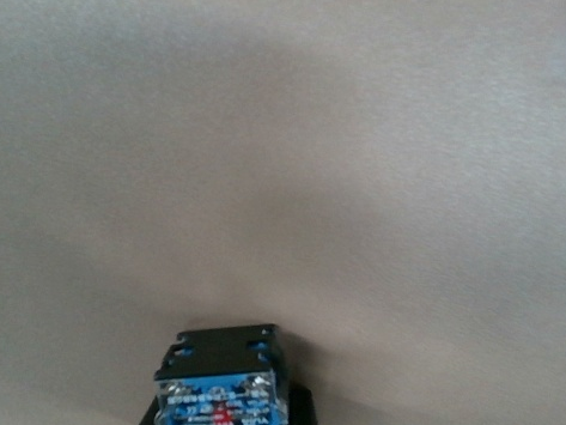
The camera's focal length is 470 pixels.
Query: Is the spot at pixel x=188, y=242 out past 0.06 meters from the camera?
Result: Yes
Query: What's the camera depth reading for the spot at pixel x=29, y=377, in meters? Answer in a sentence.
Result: From the lens, the spot at pixel x=29, y=377 is about 0.155 meters away.
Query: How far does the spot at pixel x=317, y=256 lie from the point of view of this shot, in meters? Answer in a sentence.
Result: The photo places the spot at pixel x=317, y=256 at a depth of 0.142 meters.
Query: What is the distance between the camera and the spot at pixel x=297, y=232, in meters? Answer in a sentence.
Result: The estimated depth of the spot at pixel x=297, y=232 from the camera is 0.141 meters.
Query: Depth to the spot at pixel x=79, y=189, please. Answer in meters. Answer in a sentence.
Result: Along the camera's viewing axis, the spot at pixel x=79, y=189 is 0.140 meters out.
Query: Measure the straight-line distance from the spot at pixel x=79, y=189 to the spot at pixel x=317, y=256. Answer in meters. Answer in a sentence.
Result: Taking depth into account, the spot at pixel x=79, y=189 and the spot at pixel x=317, y=256 are 0.076 meters apart.
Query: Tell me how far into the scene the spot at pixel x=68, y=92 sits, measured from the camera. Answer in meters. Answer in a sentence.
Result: The range from the camera to the spot at pixel x=68, y=92 is 0.134 meters.
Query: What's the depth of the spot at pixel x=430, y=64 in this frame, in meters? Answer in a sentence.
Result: The spot at pixel x=430, y=64 is at a depth of 0.129 meters.
